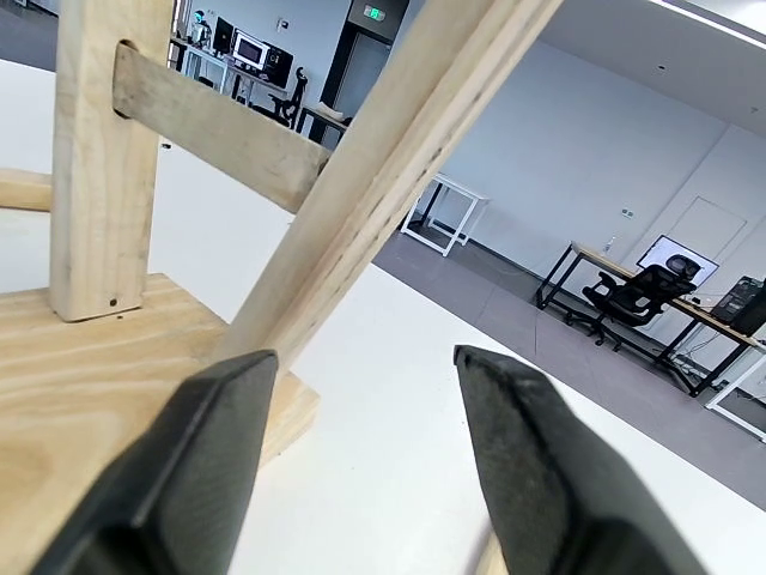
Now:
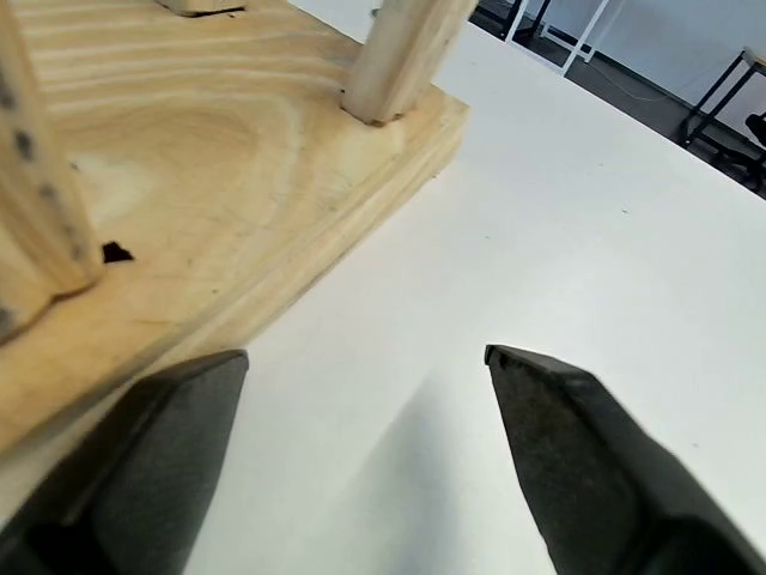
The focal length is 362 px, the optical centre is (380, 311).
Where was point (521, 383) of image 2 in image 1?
on the gripper
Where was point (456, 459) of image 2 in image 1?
out of view
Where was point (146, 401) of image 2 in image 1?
on the gripper
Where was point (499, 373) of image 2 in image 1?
on the gripper
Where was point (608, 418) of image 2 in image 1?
on the gripper
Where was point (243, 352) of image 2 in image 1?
on the gripper
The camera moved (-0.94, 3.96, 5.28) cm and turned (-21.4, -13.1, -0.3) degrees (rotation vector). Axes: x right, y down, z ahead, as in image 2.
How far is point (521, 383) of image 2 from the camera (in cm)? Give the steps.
In image 1: it moves with the camera, so can't triangulate
Estimated depth ≈ 8.3 cm
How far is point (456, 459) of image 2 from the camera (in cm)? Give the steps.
In image 1: out of view, so can't triangulate
Estimated depth ≈ 10.7 cm
